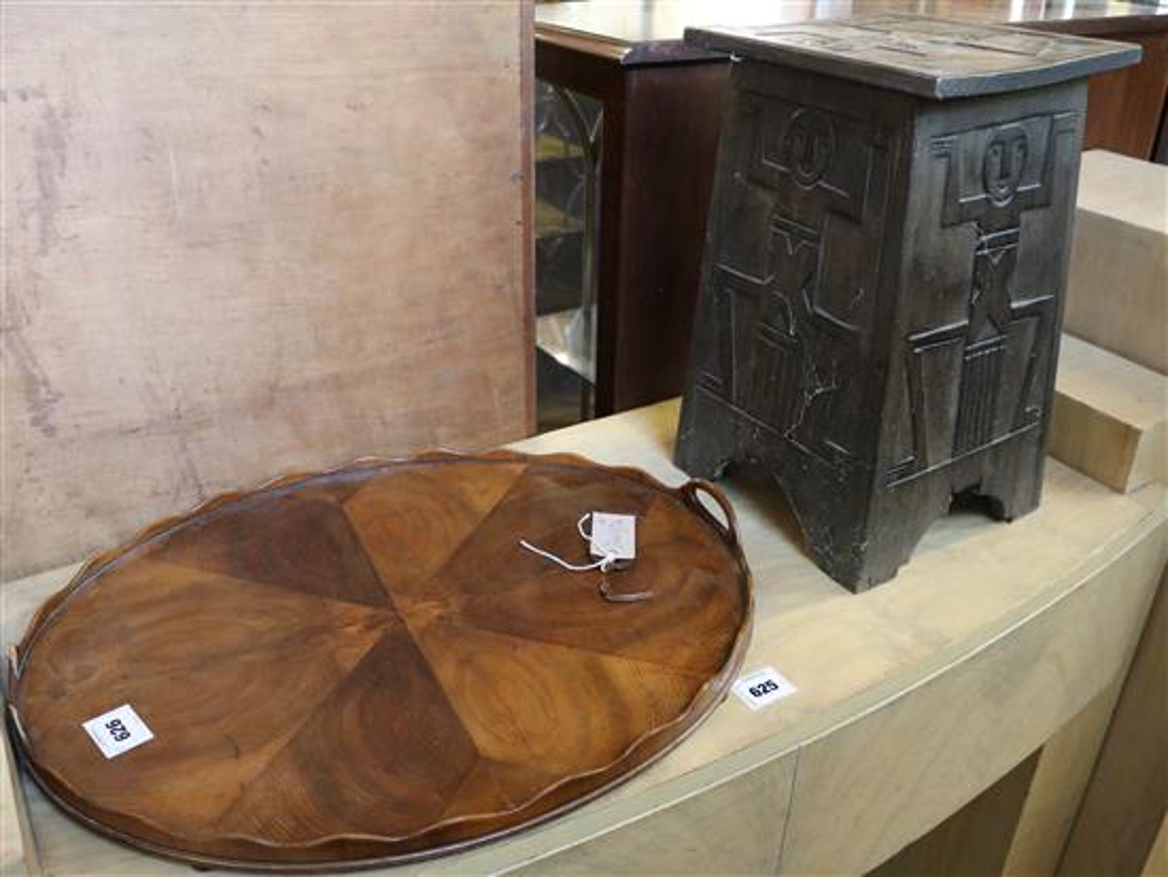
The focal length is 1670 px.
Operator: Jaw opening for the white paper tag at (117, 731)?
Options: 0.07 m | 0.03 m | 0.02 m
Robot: 0.03 m
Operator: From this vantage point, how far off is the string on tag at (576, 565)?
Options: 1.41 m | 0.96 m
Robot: 1.41 m
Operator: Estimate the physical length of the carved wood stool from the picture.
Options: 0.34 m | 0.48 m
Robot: 0.48 m
